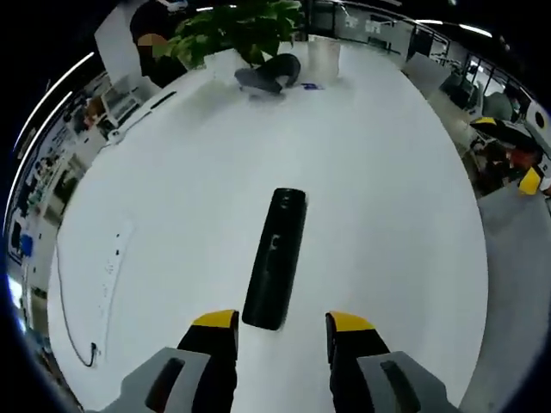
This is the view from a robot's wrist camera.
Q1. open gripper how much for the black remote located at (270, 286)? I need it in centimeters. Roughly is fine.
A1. 4 centimeters

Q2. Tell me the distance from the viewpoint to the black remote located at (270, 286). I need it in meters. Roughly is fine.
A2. 0.17 meters

